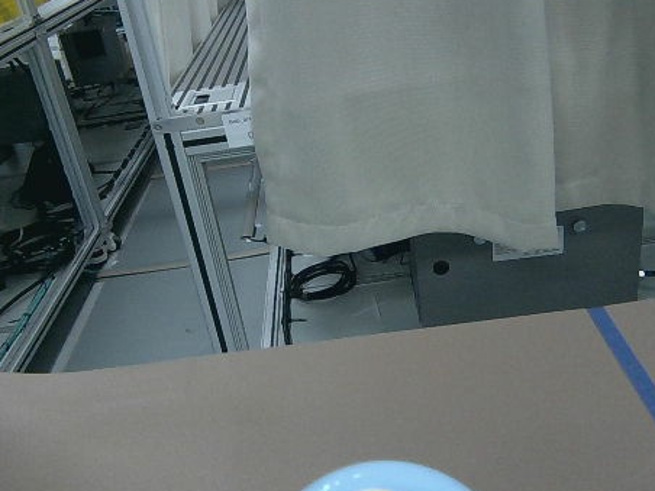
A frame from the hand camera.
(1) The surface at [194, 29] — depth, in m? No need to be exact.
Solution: Somewhere near 1.31 m.
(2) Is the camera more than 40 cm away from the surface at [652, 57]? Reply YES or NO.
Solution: YES
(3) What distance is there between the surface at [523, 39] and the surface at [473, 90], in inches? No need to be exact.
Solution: ~4 in
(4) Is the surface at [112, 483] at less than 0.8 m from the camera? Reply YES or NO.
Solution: YES
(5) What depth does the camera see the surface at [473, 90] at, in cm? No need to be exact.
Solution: It's about 89 cm away.
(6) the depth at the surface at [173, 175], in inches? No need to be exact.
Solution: The camera is 39 in from the surface at [173, 175].
